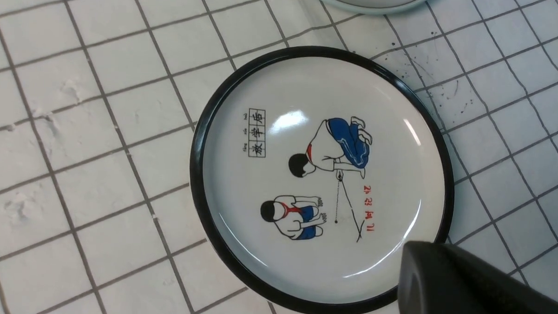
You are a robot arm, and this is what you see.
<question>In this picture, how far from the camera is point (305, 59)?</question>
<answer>316mm</answer>
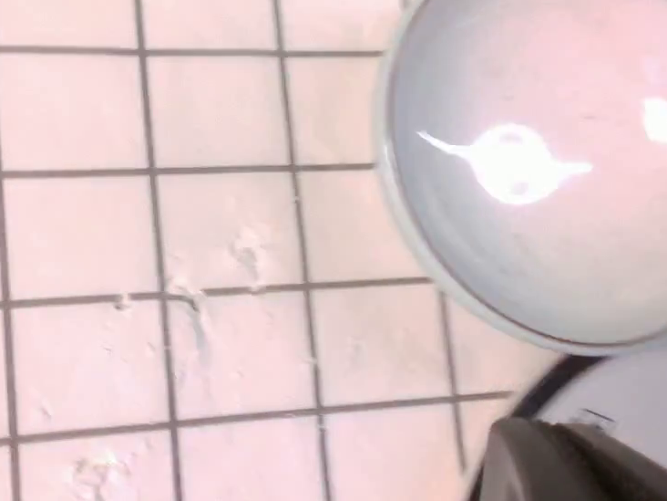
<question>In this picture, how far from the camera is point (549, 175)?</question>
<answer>307mm</answer>
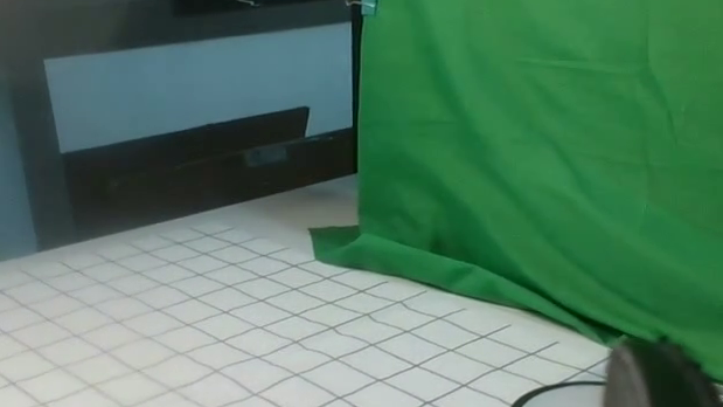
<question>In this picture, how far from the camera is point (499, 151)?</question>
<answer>910mm</answer>
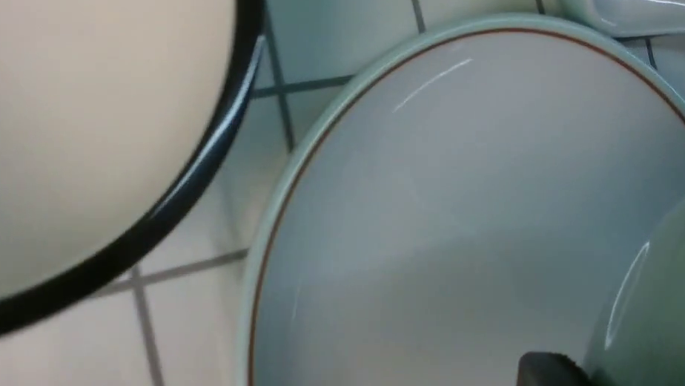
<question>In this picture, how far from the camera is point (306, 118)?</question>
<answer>173mm</answer>
